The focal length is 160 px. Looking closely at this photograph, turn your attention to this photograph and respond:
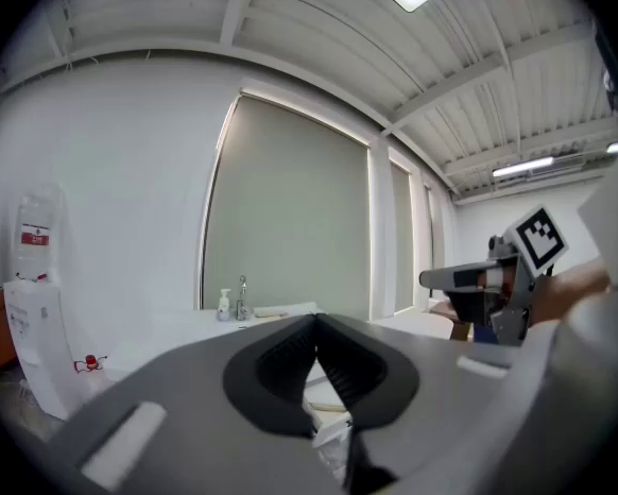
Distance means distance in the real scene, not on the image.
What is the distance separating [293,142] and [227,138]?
55.7cm

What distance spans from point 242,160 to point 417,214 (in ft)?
8.233

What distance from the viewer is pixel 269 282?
3.606 feet

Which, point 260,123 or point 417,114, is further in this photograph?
point 417,114

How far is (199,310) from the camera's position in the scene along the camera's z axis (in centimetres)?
74.4

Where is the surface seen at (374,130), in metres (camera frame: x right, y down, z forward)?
(0.811, -1.447, 1.612)

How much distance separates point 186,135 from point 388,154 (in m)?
2.097

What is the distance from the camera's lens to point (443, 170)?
2347 millimetres

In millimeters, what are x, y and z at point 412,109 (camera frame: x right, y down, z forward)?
(1168, -1533, 1245)

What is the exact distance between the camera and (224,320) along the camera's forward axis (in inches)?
29.08

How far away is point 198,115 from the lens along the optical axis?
2.414 feet

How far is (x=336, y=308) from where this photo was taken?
4.559 feet

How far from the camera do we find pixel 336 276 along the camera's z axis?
4.608 feet

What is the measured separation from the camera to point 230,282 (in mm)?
974

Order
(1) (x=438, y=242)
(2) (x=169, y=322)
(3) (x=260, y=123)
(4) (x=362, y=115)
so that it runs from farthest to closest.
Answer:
(1) (x=438, y=242)
(4) (x=362, y=115)
(3) (x=260, y=123)
(2) (x=169, y=322)

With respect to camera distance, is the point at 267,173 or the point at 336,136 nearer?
the point at 267,173

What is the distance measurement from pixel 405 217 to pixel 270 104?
7.175 feet

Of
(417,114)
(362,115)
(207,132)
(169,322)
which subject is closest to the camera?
(169,322)

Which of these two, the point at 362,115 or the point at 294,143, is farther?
the point at 362,115

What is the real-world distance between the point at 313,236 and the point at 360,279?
0.689m

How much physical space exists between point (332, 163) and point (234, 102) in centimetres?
105.7

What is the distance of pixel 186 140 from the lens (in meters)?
0.714

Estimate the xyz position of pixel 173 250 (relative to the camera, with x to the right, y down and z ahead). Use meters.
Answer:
(-0.707, 0.022, 0.693)
